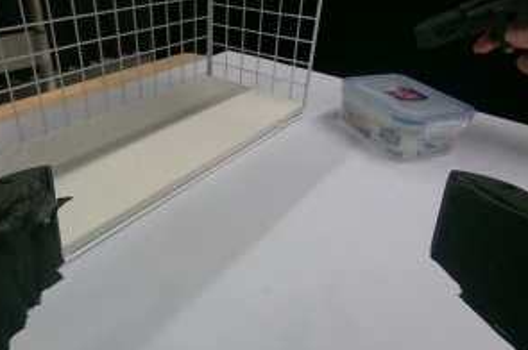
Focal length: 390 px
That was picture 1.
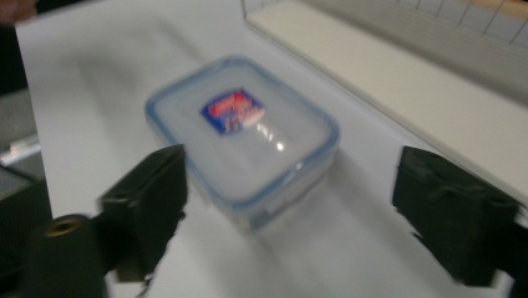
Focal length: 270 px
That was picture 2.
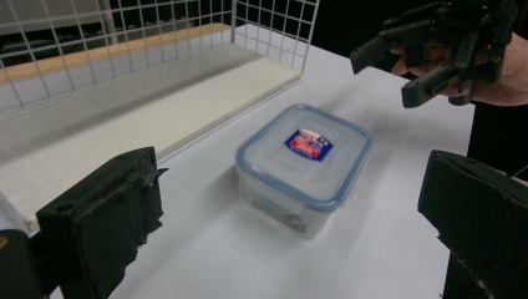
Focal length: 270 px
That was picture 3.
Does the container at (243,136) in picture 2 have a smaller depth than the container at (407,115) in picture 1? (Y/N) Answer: Y
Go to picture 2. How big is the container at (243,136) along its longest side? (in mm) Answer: 124
